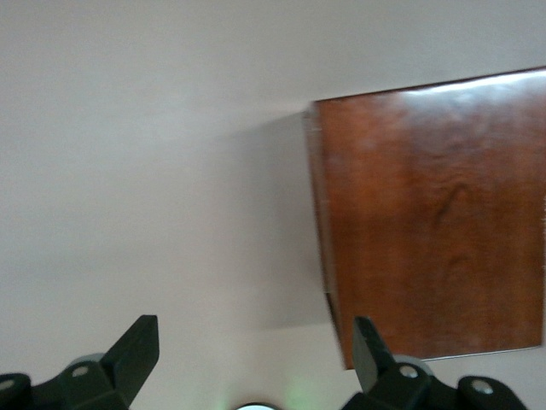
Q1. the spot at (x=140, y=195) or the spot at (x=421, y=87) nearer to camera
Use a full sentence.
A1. Looking at the spot at (x=140, y=195) and the spot at (x=421, y=87), the camera sits closer to the spot at (x=421, y=87).

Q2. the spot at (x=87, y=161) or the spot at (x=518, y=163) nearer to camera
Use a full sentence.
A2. Looking at the spot at (x=87, y=161) and the spot at (x=518, y=163), the camera sits closer to the spot at (x=518, y=163).

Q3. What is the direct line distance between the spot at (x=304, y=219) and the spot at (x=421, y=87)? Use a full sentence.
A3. Measured point to point, the spot at (x=304, y=219) and the spot at (x=421, y=87) are 12.3 inches apart.

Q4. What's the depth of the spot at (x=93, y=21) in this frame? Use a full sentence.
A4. The z-distance from the camera to the spot at (x=93, y=21) is 21.6 inches.

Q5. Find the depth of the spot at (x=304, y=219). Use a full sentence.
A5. The camera is separated from the spot at (x=304, y=219) by 24.1 inches.

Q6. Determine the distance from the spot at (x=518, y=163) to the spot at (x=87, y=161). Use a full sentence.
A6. The spot at (x=87, y=161) lies at a distance from the spot at (x=518, y=163) of about 26.0 inches.

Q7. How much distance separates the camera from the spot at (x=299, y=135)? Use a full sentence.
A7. From the lens, the spot at (x=299, y=135) is about 22.8 inches away.

